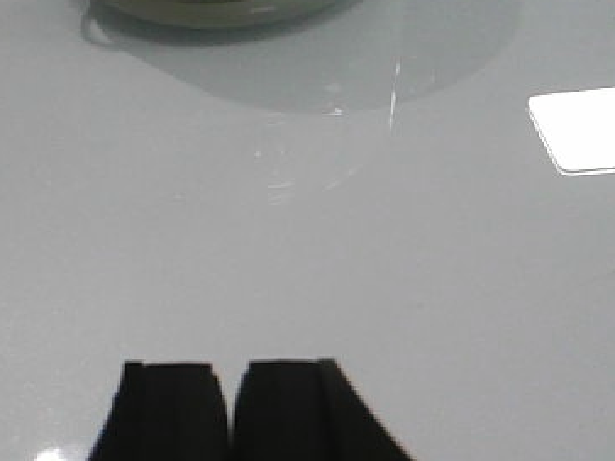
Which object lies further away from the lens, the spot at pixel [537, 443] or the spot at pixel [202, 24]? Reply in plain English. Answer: Of the spot at pixel [537, 443] and the spot at pixel [202, 24], the more remote from the camera is the spot at pixel [202, 24].
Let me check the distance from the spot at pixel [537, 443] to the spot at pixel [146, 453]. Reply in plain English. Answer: The direct distance between the spot at pixel [537, 443] and the spot at pixel [146, 453] works out to 27 centimetres.
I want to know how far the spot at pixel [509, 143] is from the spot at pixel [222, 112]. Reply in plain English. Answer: The distance of the spot at pixel [509, 143] from the spot at pixel [222, 112] is about 16 centimetres.
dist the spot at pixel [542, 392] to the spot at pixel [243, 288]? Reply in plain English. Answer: The segment joining the spot at pixel [542, 392] and the spot at pixel [243, 288] has a length of 13 centimetres.
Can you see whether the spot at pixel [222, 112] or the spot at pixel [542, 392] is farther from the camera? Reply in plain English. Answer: Given the spot at pixel [222, 112] and the spot at pixel [542, 392], the farther one from the lens is the spot at pixel [222, 112].
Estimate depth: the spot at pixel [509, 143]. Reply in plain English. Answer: The estimated depth of the spot at pixel [509, 143] from the camera is 46 centimetres.
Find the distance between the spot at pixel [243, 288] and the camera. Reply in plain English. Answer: The z-distance from the camera to the spot at pixel [243, 288] is 38 centimetres.
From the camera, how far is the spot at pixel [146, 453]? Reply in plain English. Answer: The scene depth at the spot at pixel [146, 453] is 9 centimetres.
